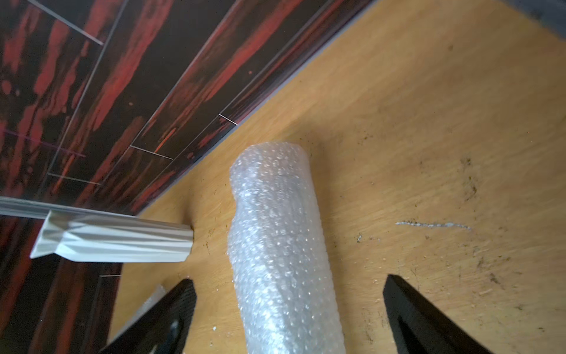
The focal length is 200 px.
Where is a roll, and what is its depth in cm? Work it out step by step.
Pixel: (275, 238)
Endpoints: (230, 263), (325, 244)
Apparent size = √((325 - 230)² + (263 - 244)²) = 97 px
Physical size ≈ 10.9 cm
Distance = focal length × physical size / apparent size = 200 × 10.9 / 97 = 22.5 cm
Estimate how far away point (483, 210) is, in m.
0.188
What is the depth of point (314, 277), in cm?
20.2
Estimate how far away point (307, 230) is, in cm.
21.8
